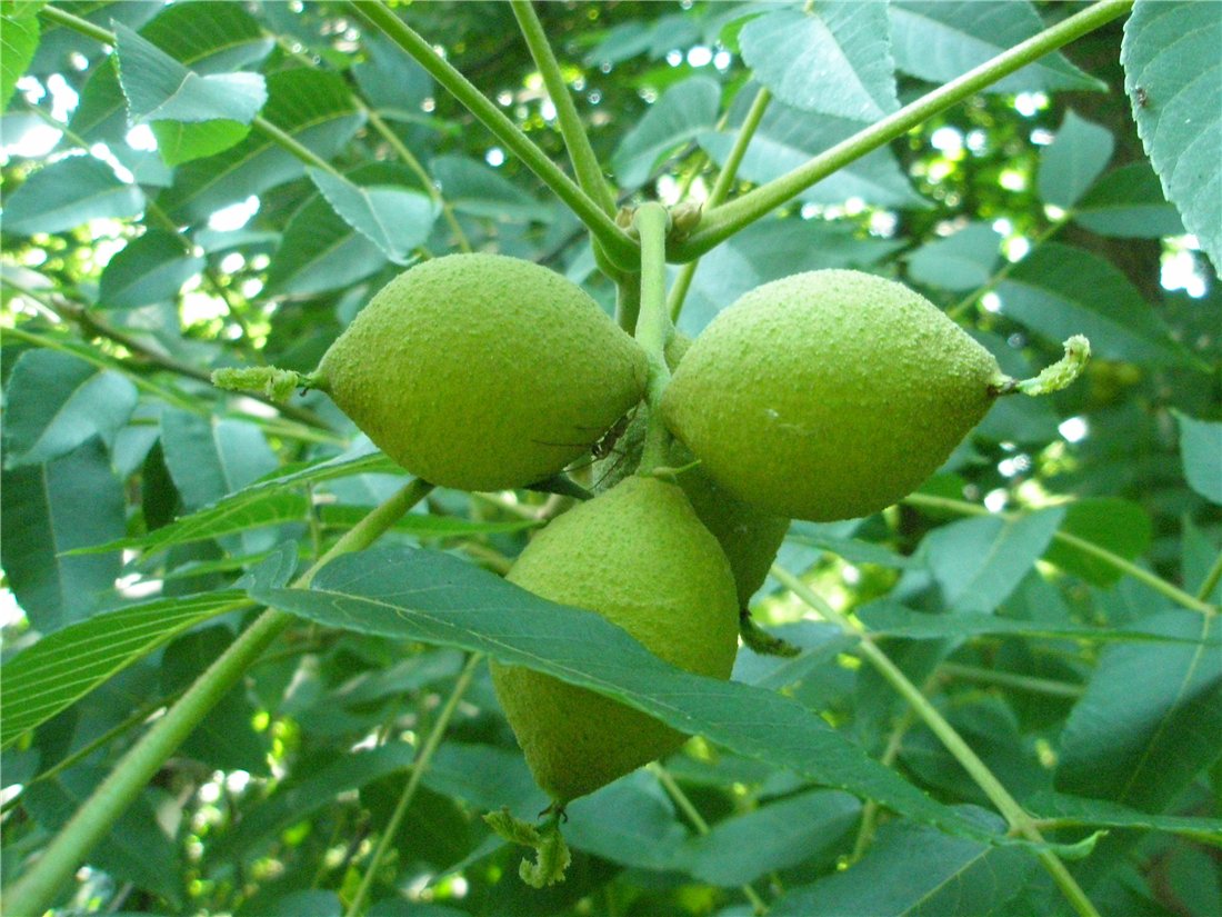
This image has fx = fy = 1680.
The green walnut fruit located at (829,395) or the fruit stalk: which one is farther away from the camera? the fruit stalk
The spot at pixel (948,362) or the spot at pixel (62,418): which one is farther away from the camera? the spot at pixel (62,418)
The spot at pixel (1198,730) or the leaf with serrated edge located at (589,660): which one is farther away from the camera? the spot at pixel (1198,730)
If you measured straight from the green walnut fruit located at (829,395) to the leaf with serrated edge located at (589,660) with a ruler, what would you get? 51 mm
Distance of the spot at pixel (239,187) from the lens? 373 mm
